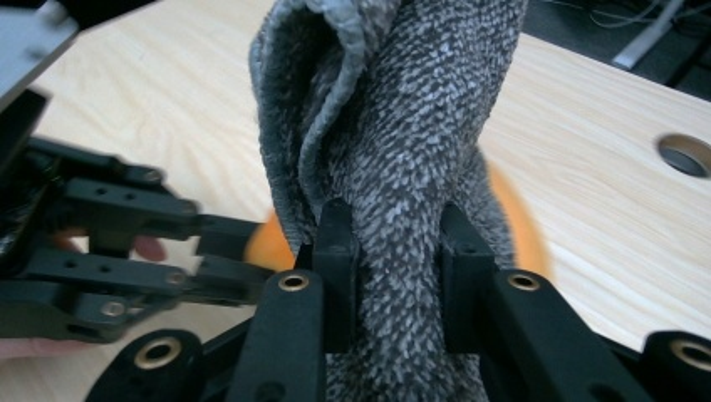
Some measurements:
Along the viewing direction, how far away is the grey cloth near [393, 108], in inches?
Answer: Looking through the camera, the grey cloth near [393, 108] is about 3.1 in away.
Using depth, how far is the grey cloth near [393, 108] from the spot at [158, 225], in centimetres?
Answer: The grey cloth near [393, 108] and the spot at [158, 225] sit about 13.1 cm from each other.
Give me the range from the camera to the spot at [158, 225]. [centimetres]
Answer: The spot at [158, 225] has a depth from the camera of 16.3 cm.
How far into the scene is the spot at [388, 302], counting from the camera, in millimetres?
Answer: From where the picture was taken, the spot at [388, 302] is about 73 mm away.
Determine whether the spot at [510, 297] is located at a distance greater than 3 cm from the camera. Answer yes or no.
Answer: yes
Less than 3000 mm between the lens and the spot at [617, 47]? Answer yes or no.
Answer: yes
